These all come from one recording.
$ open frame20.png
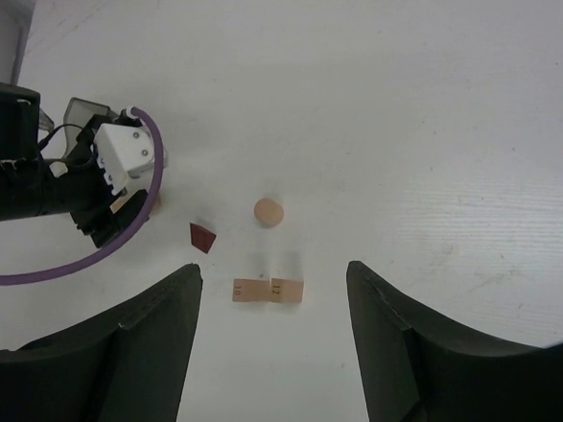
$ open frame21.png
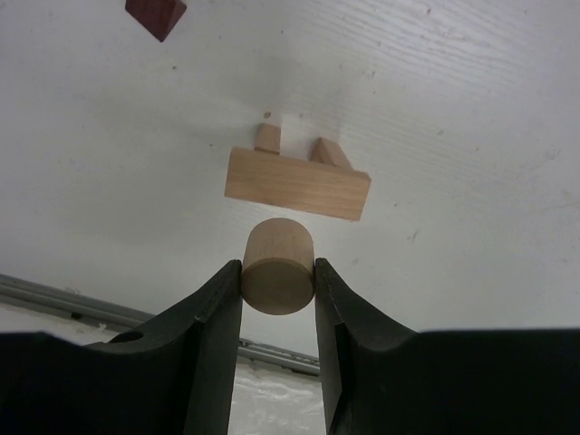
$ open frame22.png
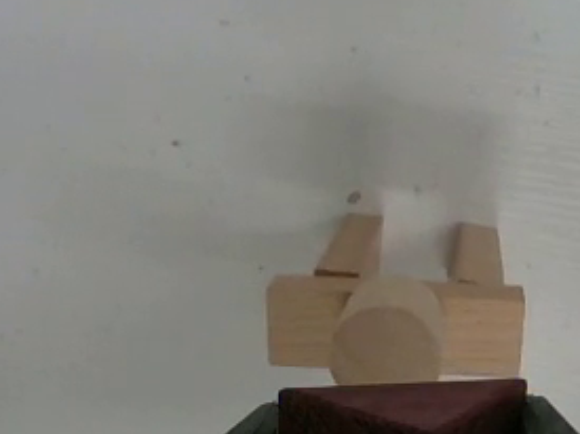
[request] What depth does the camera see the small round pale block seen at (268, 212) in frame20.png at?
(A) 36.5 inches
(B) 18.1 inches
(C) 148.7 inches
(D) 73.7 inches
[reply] (B) 18.1 inches
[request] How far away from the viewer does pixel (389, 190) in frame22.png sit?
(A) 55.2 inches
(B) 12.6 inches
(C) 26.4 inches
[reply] (B) 12.6 inches
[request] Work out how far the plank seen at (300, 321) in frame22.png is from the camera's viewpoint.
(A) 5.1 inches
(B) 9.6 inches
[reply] (B) 9.6 inches
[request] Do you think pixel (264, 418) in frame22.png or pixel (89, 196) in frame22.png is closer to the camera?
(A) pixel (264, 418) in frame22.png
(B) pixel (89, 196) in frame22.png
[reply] (A) pixel (264, 418) in frame22.png
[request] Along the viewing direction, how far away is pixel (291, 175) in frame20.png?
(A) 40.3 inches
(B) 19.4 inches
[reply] (B) 19.4 inches
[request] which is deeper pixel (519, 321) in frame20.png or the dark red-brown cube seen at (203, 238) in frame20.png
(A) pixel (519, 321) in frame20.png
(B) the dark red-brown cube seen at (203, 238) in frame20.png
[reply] (B) the dark red-brown cube seen at (203, 238) in frame20.png
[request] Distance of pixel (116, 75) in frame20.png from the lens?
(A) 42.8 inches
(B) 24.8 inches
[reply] (B) 24.8 inches
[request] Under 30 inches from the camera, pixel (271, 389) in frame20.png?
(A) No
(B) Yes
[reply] (B) Yes
